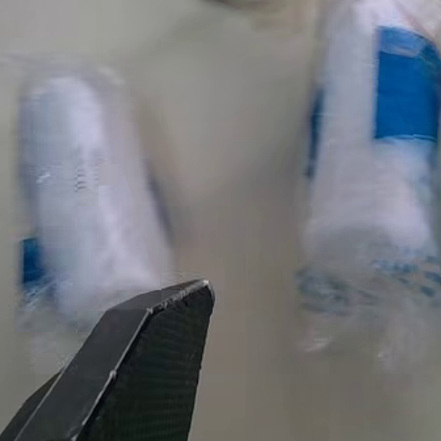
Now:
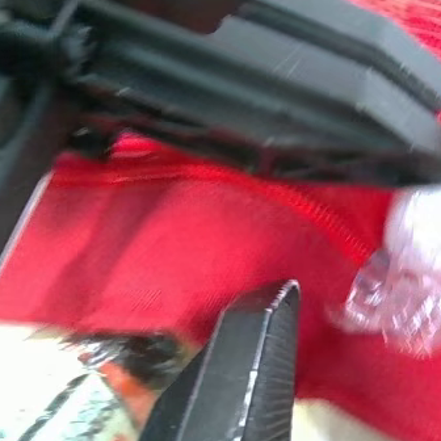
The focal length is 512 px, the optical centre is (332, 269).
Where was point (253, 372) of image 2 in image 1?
on the gripper
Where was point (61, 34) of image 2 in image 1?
out of view
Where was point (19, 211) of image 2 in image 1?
out of view
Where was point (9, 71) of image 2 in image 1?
out of view
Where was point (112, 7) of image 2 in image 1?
out of view
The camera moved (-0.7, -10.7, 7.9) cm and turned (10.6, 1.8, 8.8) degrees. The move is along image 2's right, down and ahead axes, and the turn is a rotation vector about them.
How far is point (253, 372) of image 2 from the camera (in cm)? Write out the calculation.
Same point in image 1: it moves with the camera, so can't triangulate
Estimated depth ≈ 6.6 cm
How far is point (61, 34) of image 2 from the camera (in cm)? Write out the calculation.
Same point in image 1: out of view, so can't triangulate
Estimated depth ≈ 7.4 cm
